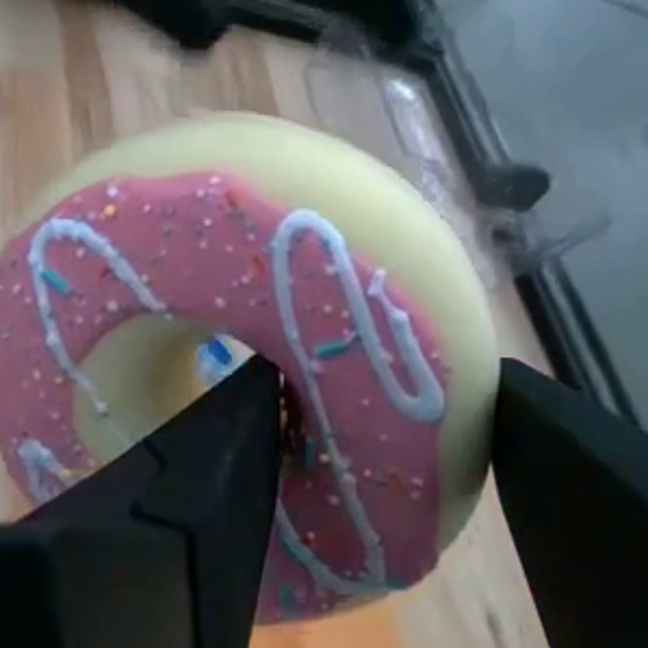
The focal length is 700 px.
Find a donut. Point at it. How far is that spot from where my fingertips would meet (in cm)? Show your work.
Where the fingertips would meet: at (387, 385), depth ≈ 10.9 cm
Donut: at (228, 228), depth ≈ 9.1 cm
Forward = object depth − fingertip depth = 9.1 − 10.9 = -1.8 cm
Right of the fingertips ≈ -2.2 cm
Down from the fingertips ≈ -2.3 cm
Distance = √(forward² + right² + down²) = √((-1.8)² + (-2.2)² + (-2.3)²) = 3.7 cm
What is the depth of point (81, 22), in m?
0.50
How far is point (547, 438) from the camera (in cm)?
8.2
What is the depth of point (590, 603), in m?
0.07
